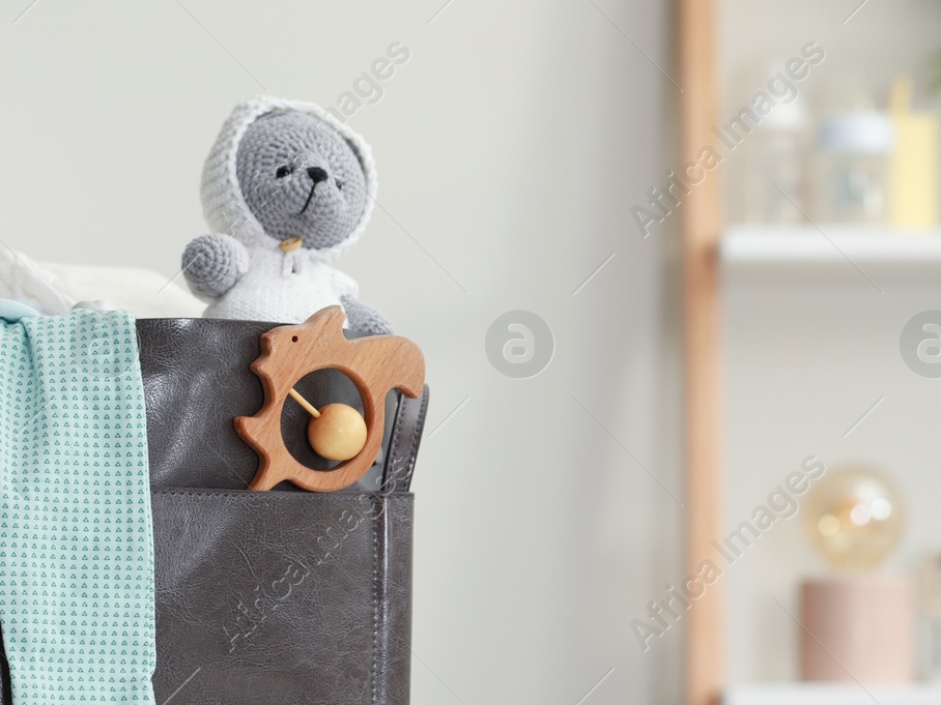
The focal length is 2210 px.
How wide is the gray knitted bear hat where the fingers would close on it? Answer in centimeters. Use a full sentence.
A gripper closing on the gray knitted bear hat needs an opening of about 8.2 centimetres.
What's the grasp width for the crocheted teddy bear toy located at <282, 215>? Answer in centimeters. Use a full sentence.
The real width of the crocheted teddy bear toy located at <282, 215> is roughly 10.6 centimetres.
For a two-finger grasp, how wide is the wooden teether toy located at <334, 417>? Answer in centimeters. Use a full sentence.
To fit around the wooden teether toy located at <334, 417>, the fingers should spread 8.7 centimetres.
